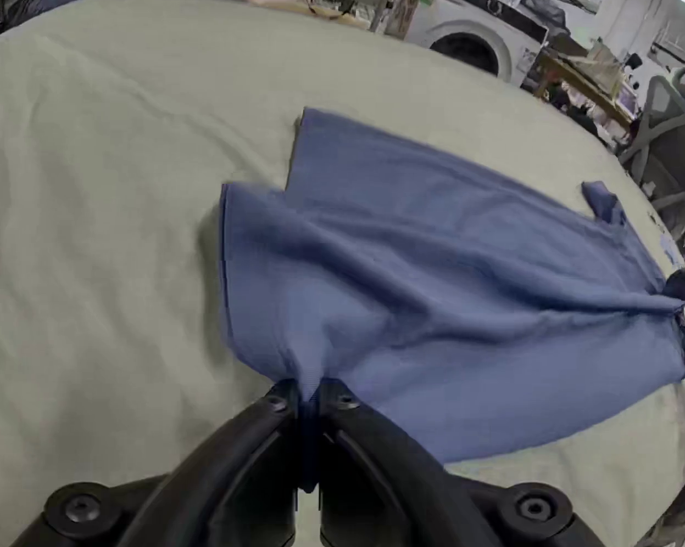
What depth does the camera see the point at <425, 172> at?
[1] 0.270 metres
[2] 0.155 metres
[1] 0.270 metres
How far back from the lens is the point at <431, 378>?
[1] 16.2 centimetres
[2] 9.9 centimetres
[1] 16.2 centimetres
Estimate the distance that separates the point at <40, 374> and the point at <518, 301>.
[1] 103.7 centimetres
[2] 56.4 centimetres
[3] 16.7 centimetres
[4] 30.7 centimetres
[4] 30.7 centimetres
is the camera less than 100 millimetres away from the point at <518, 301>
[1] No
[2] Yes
[1] No
